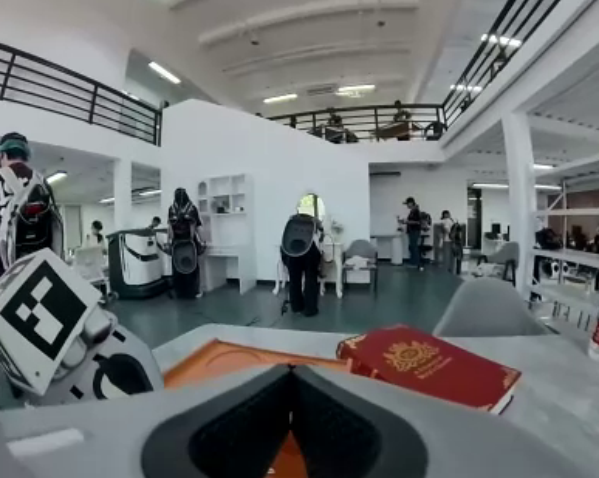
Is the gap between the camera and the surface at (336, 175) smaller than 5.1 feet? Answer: No
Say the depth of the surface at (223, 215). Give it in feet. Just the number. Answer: 13
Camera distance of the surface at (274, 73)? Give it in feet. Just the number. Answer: 21
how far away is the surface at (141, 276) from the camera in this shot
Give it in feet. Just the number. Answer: 10
